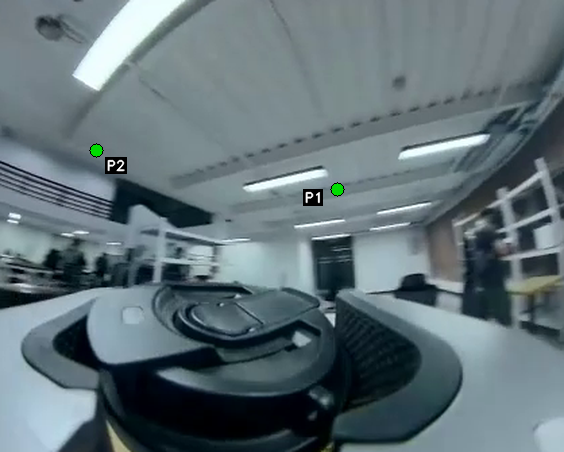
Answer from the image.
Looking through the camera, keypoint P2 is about 1.78 metres away.
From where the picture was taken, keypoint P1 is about 3.80 metres away.
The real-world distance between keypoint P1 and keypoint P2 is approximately 3.95 metres.
